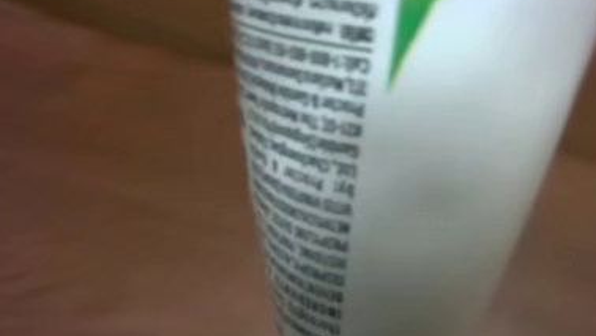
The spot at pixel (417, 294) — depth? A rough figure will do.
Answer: ~7 cm
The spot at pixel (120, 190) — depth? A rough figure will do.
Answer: ~48 cm
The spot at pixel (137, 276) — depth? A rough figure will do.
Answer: ~43 cm
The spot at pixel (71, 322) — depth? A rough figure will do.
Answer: ~42 cm
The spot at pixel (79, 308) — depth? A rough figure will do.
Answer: ~43 cm
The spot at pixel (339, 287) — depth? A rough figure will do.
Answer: ~7 cm
